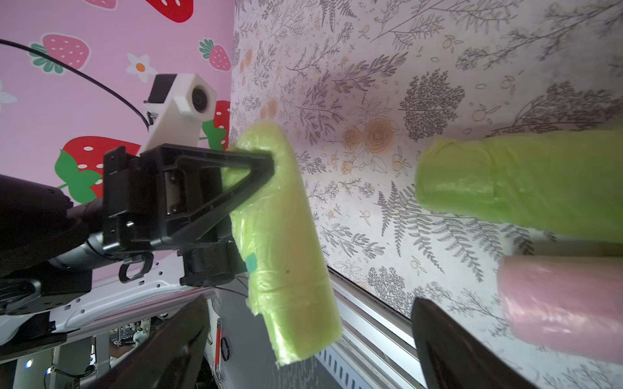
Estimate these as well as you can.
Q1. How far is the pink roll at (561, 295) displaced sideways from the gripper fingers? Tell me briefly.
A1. 14.5 centimetres to the right or so.

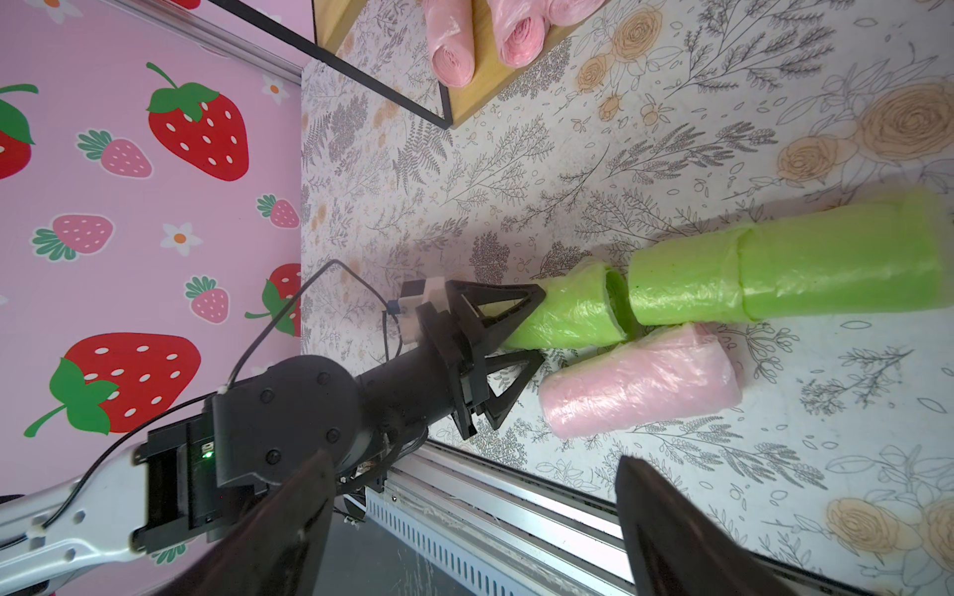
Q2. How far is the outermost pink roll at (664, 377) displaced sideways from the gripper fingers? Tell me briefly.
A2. 12.6 centimetres to the right or so.

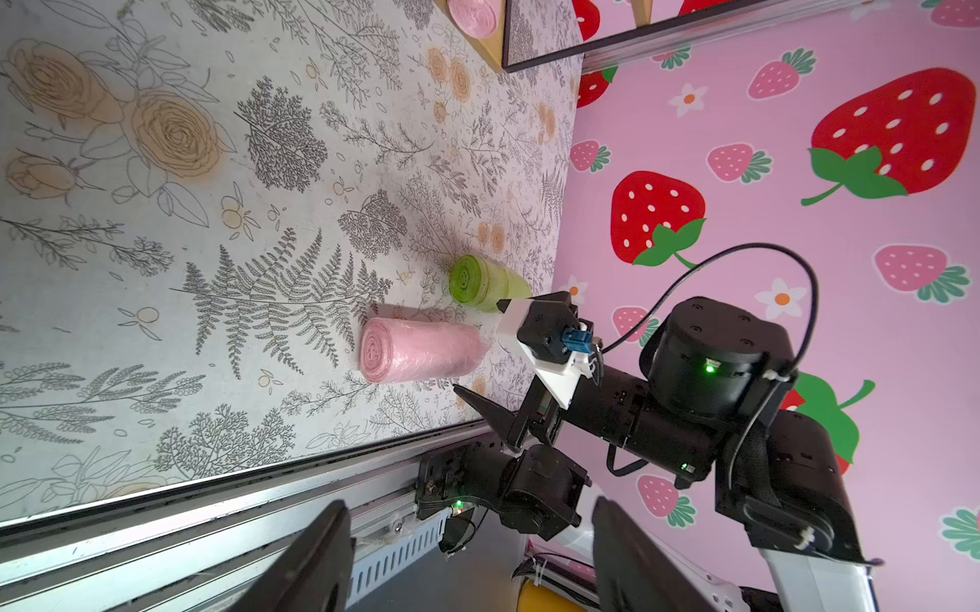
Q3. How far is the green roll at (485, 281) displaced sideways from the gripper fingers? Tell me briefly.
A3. 0.8 centimetres to the right or so.

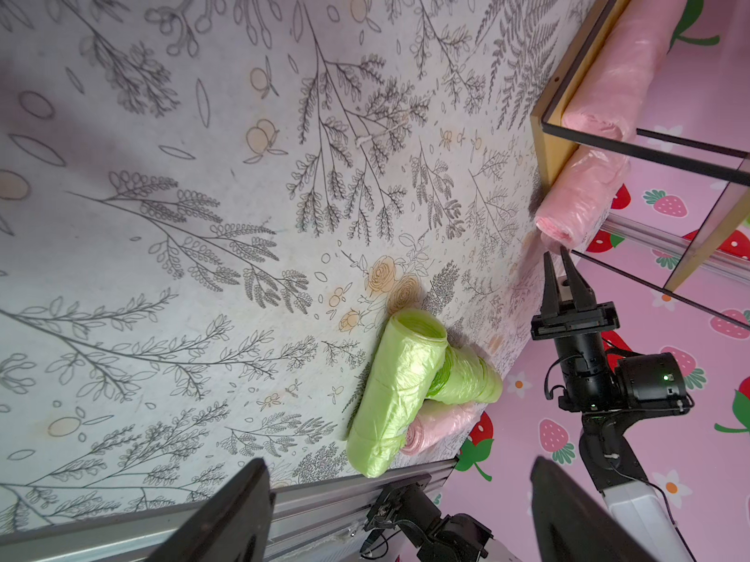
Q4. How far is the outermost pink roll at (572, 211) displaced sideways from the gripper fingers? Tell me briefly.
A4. 18.5 centimetres to the right or so.

